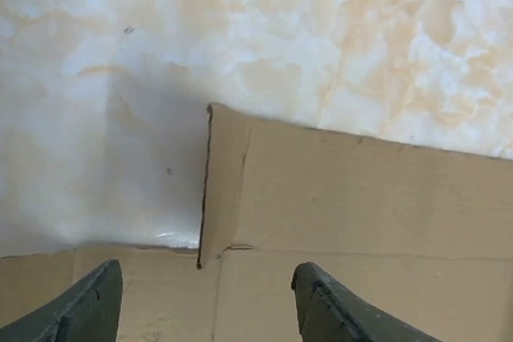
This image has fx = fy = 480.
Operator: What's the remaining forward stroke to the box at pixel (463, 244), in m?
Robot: 0.085 metres.
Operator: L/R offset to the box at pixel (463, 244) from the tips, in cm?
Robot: 14.6 centimetres right.
